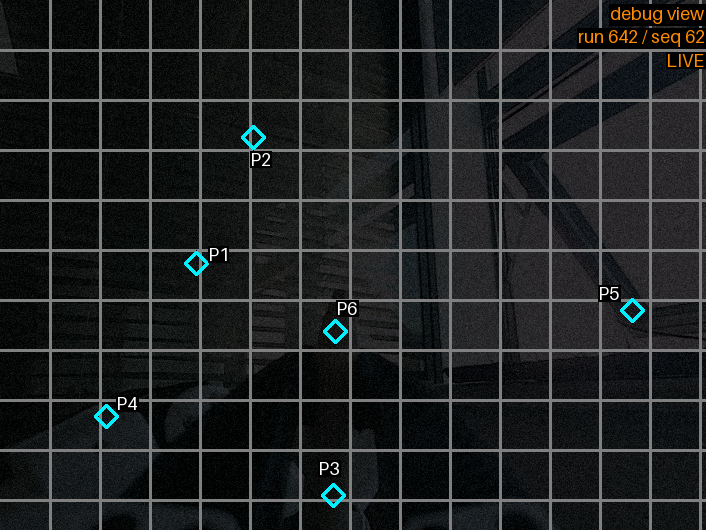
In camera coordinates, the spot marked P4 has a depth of 150 mm.
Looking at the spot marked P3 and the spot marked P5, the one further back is the spot marked P5.
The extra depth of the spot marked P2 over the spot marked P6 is 670 mm.
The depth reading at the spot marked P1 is 715 mm.
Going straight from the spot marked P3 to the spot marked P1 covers 642 mm.
